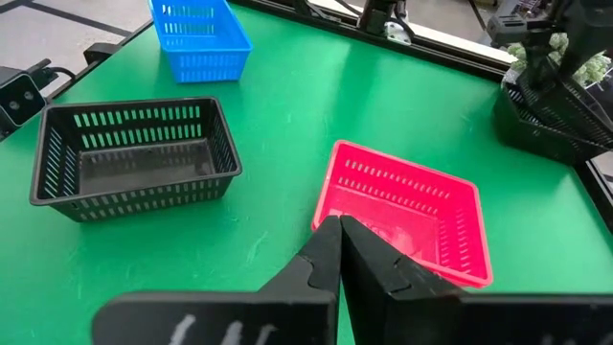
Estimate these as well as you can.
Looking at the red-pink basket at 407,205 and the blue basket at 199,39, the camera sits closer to the red-pink basket.
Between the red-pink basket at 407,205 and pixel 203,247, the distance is 22 cm.
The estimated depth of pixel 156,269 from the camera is 26 cm.
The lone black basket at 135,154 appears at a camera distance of 32 cm.
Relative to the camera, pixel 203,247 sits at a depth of 28 cm.
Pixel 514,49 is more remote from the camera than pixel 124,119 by 23 cm.
